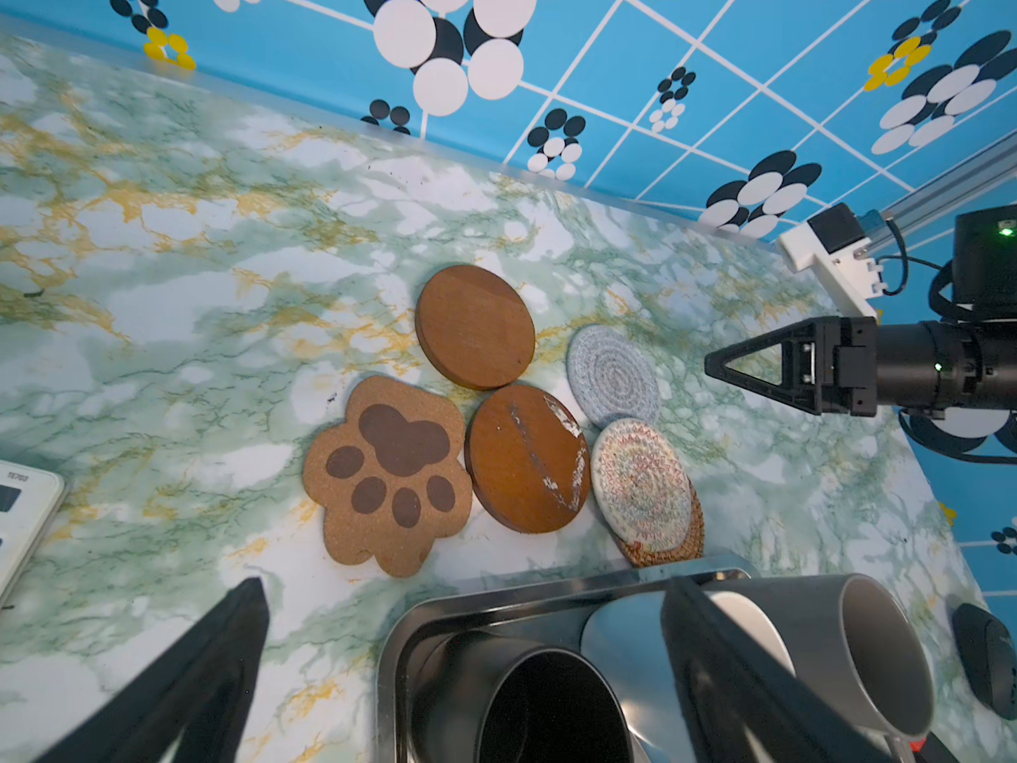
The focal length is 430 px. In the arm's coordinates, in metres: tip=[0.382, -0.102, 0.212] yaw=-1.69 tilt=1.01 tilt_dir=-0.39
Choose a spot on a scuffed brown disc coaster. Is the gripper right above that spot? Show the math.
Scuffed brown disc coaster: pixel (527, 449)
Where the gripper would land: (327, 600)
Gap right in the image ≈ 0.139 m
Gap up in the image ≈ 0.099 m
Image right, in the arm's axes = (cos(yaw), sin(yaw)) = (cos(-1.69), sin(-1.69)) = (-0.119, -0.993)
Image up, in the arm's axes = (-sin(yaw), cos(yaw)) = (0.993, -0.119)
Move = gap right × image right + gap up × image up = 0.139 × (-0.119, -0.993) + 0.099 × (0.993, -0.119) = (0.082, -0.150) m
Goal = tip + move = (0.382, -0.102) + (0.082, -0.150) = (0.464, -0.252) m
Distance to move = √(0.082² + (-0.150)²) = 0.171 m
Lined up (within 0.02 m)? 0.171 ≥ 0.02, so no
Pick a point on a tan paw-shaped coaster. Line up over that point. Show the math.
Tan paw-shaped coaster: pixel (387, 478)
Where the gripper would land: (327, 600)
Gap right in the image ≈ 0.029 m
Gap up in the image ≈ 0.069 m
Image right, in the arm's axes = (cos(yaw), sin(yaw)) = (cos(-1.69), sin(-1.69)) = (-0.119, -0.993)
Image up, in the arm's axes = (-sin(yaw), cos(yaw)) = (0.993, -0.119)
Move = gap right × image right + gap up × image up = 0.029 × (-0.119, -0.993) + 0.069 × (0.993, -0.119) = (0.065, -0.037) m
Goal = tip + move = (0.382, -0.102) + (0.065, -0.037) = (0.447, -0.139) m
Distance to move = √(0.065² + (-0.037)²) = 0.075 m
Already lined up (within 0.02 m)? 0.075 ≥ 0.02, so no
